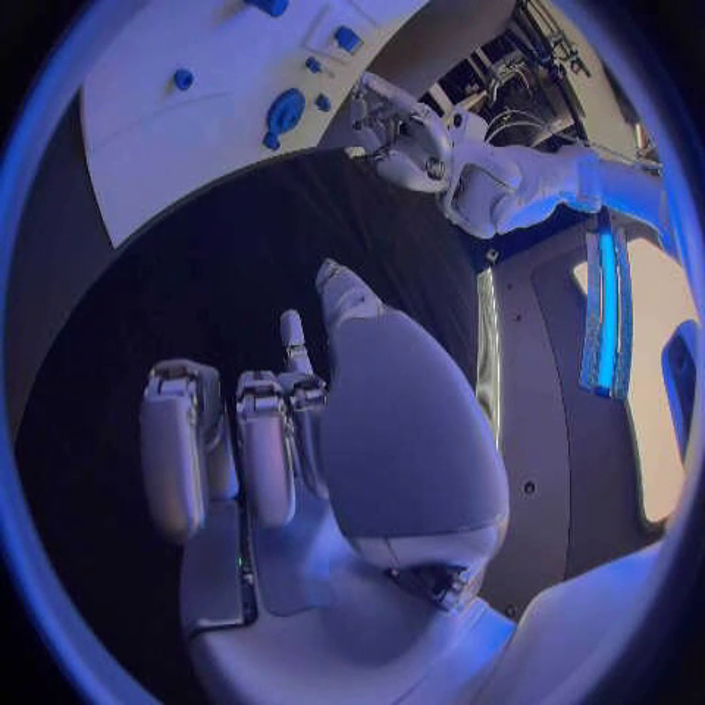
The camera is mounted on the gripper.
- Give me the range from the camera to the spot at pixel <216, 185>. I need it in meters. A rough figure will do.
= 0.20
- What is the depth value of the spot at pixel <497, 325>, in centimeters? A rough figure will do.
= 162
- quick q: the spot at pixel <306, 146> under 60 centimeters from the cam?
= Yes.
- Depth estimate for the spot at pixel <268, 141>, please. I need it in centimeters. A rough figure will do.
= 21
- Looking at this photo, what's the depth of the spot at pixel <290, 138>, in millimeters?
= 246
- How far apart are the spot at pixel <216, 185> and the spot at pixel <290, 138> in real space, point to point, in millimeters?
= 138
